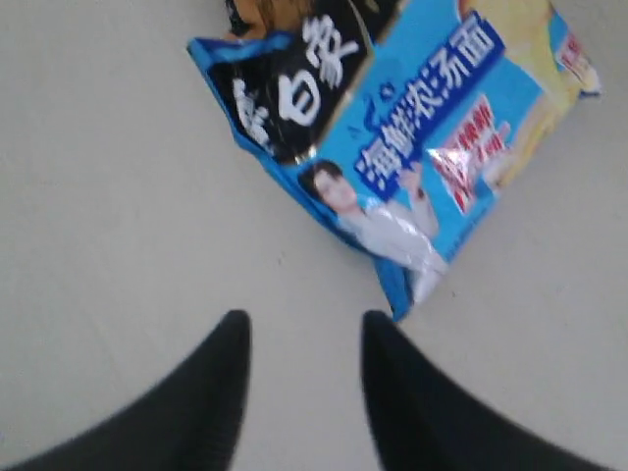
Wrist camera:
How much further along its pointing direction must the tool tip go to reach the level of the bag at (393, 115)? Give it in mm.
96 millimetres forward.
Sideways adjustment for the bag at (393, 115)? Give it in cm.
That's 3.5 centimetres to the right.
